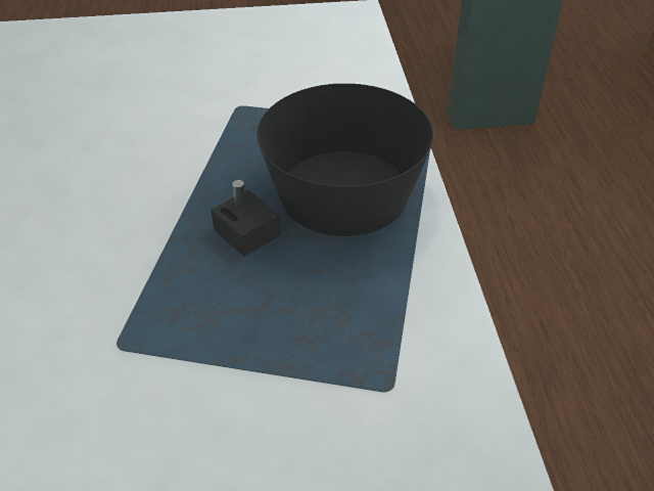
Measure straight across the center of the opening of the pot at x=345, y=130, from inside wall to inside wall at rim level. Approximately 25 centimetres.
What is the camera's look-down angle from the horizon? Approximately 44°.
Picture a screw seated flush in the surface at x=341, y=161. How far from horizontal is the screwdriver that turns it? Approximately 90°.
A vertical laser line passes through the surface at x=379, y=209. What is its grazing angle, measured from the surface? Approximately 14°.
